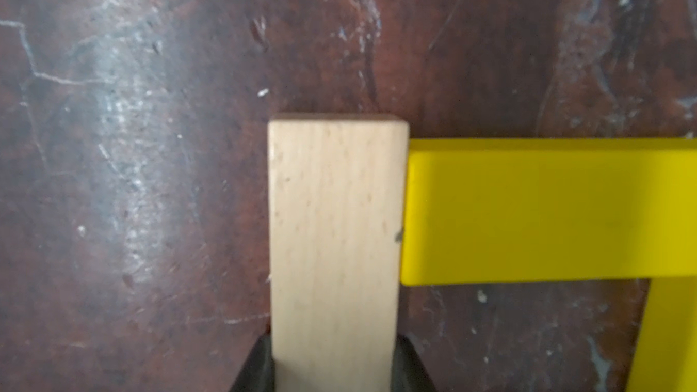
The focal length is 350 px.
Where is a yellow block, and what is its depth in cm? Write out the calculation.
Location: (517, 209)
Endpoints: (597, 139), (598, 278)
Span in the image = √((598 - 597)² + (278 - 139)²) = 139 px
Real span ≈ 3.1 cm
Distance from the camera = focal length × real span / span in the image = 350 × 3.1 / 139 = 7.8 cm
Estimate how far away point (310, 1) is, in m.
0.079
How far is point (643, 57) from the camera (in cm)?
8.7
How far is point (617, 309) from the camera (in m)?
0.103
